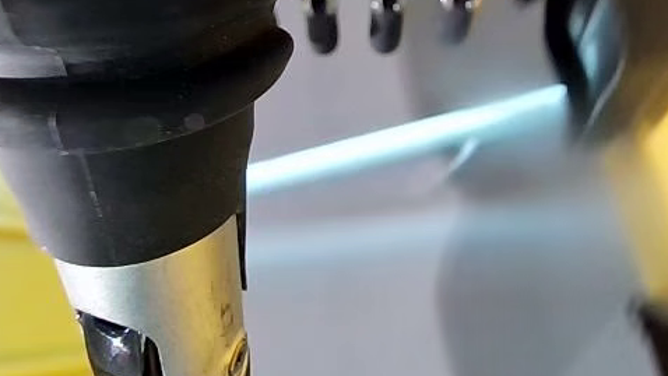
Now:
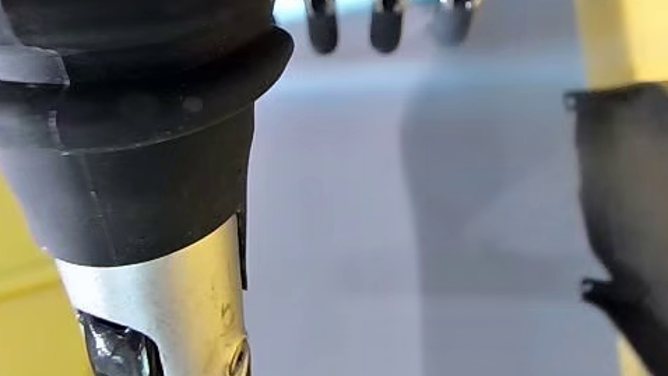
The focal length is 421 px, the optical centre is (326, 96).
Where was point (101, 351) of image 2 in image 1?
on the gripper
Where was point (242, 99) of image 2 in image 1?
on the gripper
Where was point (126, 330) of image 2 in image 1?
on the gripper
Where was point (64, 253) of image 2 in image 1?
on the gripper
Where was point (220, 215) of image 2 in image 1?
on the gripper
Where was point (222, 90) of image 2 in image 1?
on the gripper
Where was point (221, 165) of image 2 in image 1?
on the gripper
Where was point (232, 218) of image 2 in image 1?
on the gripper
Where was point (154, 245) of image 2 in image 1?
on the gripper
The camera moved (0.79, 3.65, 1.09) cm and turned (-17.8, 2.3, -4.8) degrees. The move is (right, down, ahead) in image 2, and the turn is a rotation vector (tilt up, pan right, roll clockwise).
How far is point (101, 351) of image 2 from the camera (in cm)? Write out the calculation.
Match in image 1: it moves with the camera, so can't triangulate
Depth ≈ 8.2 cm
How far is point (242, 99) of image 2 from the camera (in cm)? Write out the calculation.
Match in image 1: it moves with the camera, so can't triangulate
Depth ≈ 6.8 cm
